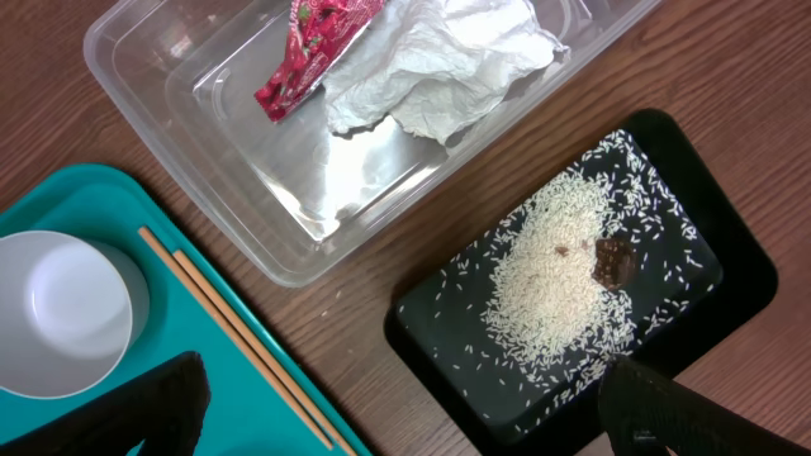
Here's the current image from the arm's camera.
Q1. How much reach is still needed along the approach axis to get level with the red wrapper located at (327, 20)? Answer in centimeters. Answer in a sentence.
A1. To be level with the red wrapper located at (327, 20), the gripper must still advance 24.8 centimeters.

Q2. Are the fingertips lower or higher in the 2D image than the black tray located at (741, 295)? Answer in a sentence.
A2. The fingertips are lower in the 2D image.

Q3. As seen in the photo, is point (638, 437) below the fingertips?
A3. Yes.

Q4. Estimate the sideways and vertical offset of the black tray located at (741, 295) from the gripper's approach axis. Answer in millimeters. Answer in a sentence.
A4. The in-plane displacement from the gripper axis to the black tray located at (741, 295) amounts to 286 millimeters to the right and 125 millimeters down.

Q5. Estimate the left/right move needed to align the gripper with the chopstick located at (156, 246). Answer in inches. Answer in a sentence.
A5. Lining my fingers up with the chopstick located at (156, 246) takes a sideways move of 7.8 inches to the left.

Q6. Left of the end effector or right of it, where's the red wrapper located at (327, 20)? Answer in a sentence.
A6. In the photo, the red wrapper located at (327, 20) is found to the left of the gripper.

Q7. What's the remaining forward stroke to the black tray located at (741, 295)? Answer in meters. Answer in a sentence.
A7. The forward distance from the fingertips along the gripper's axis to the black tray located at (741, 295) is 0.219 meters.

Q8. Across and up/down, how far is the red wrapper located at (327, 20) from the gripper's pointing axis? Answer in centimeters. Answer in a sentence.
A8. The sideways and vertical offset from the gripper's axis to the red wrapper located at (327, 20) is 5.4 centimeters to the left and 8.3 centimeters up.

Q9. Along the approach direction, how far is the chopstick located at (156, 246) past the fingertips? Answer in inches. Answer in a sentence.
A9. Along the gripper's pointing direction, the chopstick located at (156, 246) lies ahead of the fingertips by 8.5 inches.

